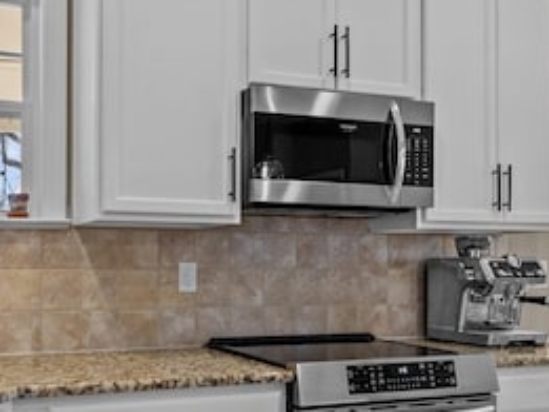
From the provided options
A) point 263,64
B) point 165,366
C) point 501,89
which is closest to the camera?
point 165,366

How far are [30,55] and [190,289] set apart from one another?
1052 mm

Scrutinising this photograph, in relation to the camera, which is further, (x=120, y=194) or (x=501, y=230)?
(x=501, y=230)

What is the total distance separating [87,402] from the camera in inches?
77.4

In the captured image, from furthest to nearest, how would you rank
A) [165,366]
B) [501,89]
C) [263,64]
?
1. [501,89]
2. [263,64]
3. [165,366]

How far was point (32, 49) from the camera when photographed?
2667mm

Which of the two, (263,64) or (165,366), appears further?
(263,64)

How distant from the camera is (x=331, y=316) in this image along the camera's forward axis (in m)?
3.14

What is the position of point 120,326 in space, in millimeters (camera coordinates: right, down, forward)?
(-572, 450, 2698)

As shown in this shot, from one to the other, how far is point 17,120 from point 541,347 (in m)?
2.18

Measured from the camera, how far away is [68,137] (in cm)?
265

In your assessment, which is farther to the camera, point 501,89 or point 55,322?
point 501,89

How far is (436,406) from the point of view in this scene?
2497mm

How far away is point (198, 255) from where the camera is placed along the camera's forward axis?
2.88 m

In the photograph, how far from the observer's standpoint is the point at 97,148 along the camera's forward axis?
2414 millimetres

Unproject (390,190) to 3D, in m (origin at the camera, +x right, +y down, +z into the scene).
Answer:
(0.40, -0.05, 2.84)

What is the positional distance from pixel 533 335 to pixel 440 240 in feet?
1.95

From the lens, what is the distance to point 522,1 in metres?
3.32

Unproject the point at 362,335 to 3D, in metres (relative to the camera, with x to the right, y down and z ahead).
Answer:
(0.36, 0.55, 3.19)

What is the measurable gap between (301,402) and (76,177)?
1.09 m

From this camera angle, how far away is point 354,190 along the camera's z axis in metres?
2.77

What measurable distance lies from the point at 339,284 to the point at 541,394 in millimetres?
839

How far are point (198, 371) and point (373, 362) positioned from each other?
0.56 m
